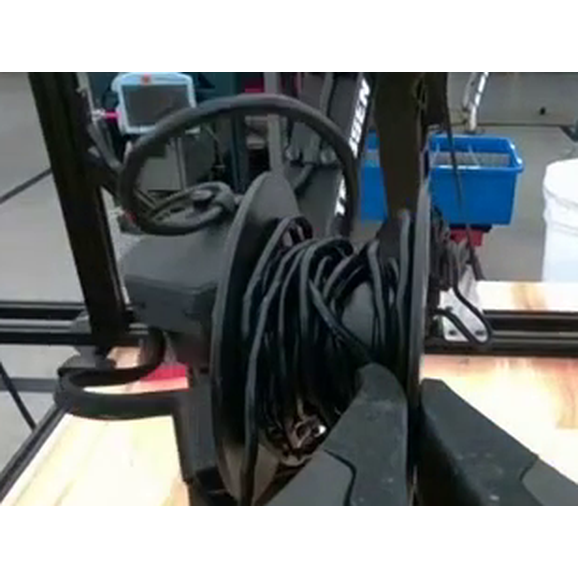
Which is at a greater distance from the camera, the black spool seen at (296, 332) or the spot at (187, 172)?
Depth comparison of the black spool seen at (296, 332) and the spot at (187, 172): the farther is the spot at (187, 172).

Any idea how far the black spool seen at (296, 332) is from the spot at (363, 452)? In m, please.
Measured point to point, the black spool seen at (296, 332) and the spot at (363, 452) are 0.060 meters apart.

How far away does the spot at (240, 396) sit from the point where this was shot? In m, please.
The spot at (240, 396) sits 0.131 meters from the camera.

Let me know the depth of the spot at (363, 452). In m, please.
The spot at (363, 452) is at a depth of 0.073 meters.

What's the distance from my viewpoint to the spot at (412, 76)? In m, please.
The scene depth at the spot at (412, 76) is 0.457 meters.

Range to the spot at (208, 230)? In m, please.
Looking through the camera, the spot at (208, 230) is about 0.286 meters away.

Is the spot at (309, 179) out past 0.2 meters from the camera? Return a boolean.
true

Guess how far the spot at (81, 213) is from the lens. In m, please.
The spot at (81, 213) sits 0.660 meters from the camera.

